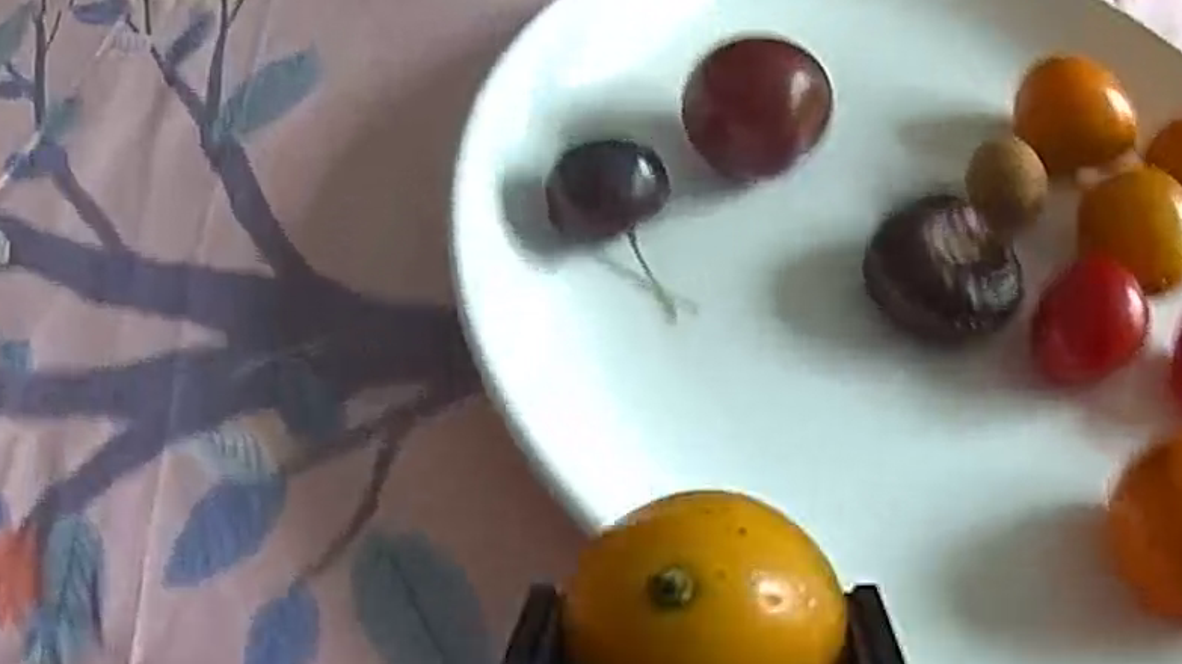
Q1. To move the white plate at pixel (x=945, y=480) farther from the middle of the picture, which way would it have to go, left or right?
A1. Right.

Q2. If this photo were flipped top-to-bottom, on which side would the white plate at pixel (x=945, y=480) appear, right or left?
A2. Right.

